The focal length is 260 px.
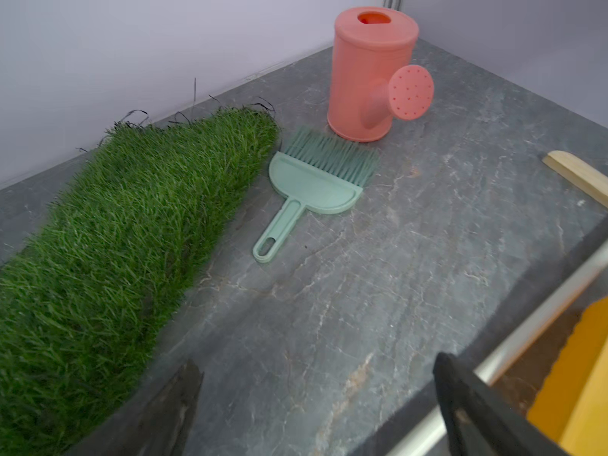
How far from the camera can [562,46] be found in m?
0.39

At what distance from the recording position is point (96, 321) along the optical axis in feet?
0.61

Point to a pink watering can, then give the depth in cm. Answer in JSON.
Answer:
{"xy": [374, 75], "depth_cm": 27.8}

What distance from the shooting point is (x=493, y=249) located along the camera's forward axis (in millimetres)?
271

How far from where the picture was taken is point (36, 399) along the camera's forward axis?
0.528ft

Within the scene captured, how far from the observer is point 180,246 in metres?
0.23

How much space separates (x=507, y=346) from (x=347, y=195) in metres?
0.20

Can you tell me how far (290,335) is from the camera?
230mm

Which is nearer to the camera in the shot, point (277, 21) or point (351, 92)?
point (351, 92)

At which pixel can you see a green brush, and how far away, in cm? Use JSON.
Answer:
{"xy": [315, 181], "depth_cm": 31.0}

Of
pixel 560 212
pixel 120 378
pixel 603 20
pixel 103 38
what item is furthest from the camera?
pixel 603 20

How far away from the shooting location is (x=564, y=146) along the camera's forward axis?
35.7 cm

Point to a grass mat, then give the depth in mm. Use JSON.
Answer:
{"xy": [100, 256], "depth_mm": 213}

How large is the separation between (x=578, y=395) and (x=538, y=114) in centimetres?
41.6

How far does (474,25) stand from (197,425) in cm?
69.6

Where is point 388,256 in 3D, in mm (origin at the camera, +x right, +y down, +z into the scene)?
(90, 28, 268)

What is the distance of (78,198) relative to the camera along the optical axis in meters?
0.26

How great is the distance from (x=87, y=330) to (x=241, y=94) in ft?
1.18

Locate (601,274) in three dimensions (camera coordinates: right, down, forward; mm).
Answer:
(306, 45, 254)
